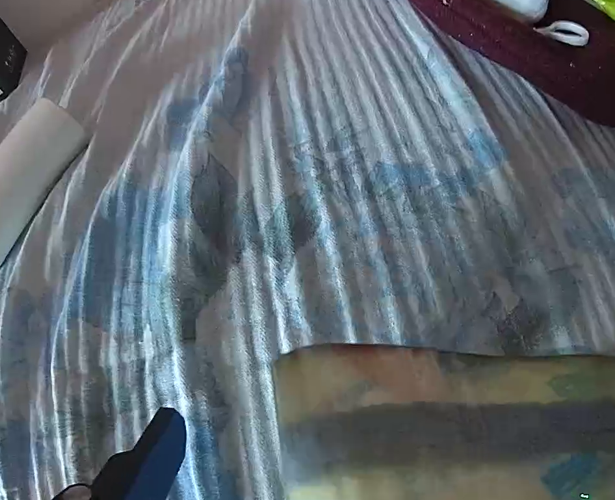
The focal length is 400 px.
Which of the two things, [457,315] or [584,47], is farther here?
[584,47]

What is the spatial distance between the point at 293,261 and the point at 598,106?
0.17 meters

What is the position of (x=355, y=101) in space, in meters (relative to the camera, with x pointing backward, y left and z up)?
(-0.191, -0.024, 0.075)

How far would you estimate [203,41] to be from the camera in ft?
0.81

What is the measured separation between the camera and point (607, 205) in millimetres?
145

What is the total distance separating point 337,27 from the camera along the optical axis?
0.23 m

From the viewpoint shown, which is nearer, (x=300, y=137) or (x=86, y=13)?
(x=300, y=137)

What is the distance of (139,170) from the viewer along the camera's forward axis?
0.19 meters

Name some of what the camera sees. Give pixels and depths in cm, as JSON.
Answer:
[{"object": "blurred yellowish pack", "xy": [469, 449], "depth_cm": 6.7}, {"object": "striped cloth", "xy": [300, 164], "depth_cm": 17.8}]

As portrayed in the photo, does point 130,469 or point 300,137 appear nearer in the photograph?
point 130,469

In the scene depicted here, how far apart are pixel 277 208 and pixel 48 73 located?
0.30 m

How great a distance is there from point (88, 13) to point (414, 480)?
0.50 m

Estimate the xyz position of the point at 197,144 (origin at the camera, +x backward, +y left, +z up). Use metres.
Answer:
(-0.194, 0.055, 0.055)

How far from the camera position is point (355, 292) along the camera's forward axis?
145mm

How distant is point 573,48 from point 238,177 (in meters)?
0.19

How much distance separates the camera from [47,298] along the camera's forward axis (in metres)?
0.17

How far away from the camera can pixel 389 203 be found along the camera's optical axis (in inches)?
6.32

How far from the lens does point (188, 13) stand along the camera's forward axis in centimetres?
27.6
